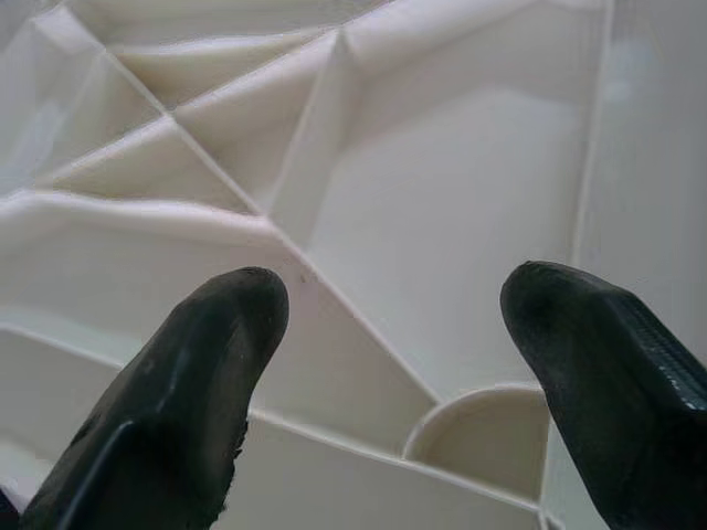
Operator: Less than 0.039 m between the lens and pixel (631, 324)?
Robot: No.
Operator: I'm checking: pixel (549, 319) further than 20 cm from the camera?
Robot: No.
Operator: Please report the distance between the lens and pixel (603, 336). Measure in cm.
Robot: About 7 cm from the camera.
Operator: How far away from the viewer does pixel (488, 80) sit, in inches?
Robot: Somewhere near 6 in.
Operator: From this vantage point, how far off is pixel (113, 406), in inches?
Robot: It's roughly 2 in from the lens.
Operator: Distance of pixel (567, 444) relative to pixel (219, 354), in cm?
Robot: Roughly 6 cm in a straight line.
